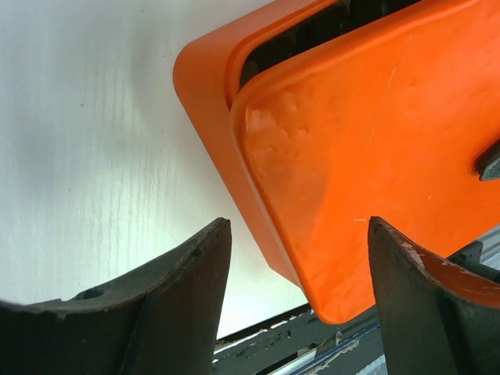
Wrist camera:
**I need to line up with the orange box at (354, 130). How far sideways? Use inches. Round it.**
Relative to the jaws, the side-to-side position of the orange box at (354, 130) is 1 inch right.

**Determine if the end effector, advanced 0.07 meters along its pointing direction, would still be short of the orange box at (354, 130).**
No.

